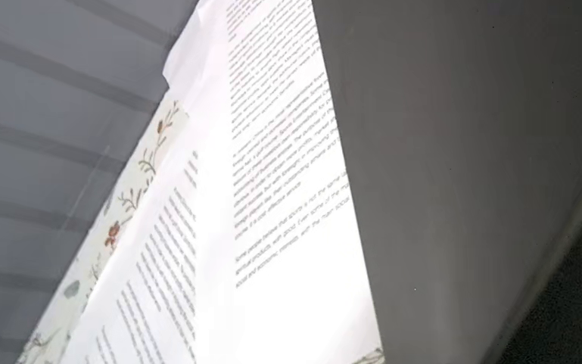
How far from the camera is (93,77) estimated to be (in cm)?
48.0

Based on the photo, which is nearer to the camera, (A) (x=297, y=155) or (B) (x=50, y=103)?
(A) (x=297, y=155)

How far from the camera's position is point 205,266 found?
326 mm

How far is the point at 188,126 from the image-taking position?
40.2cm

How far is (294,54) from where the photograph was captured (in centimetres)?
31.6

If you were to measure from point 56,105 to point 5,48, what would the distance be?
0.171 feet

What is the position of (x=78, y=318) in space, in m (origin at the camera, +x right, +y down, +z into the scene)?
(-0.139, 0.086, 0.443)

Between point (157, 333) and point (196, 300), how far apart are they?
0.04 meters

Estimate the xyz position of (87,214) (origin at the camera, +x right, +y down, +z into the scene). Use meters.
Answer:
(-0.166, 0.022, 0.533)

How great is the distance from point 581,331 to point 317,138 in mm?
163

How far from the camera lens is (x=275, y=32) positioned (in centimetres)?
34.3

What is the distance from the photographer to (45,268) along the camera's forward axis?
542mm

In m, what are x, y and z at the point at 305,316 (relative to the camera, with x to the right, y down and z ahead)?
(0.009, 0.055, 0.243)

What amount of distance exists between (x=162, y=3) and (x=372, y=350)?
36.0 centimetres

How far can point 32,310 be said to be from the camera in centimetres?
55.6

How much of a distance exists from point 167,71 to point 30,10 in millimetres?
99

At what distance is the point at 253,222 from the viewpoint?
0.30 m

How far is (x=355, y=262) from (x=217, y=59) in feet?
0.73

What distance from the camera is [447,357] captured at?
0.10m
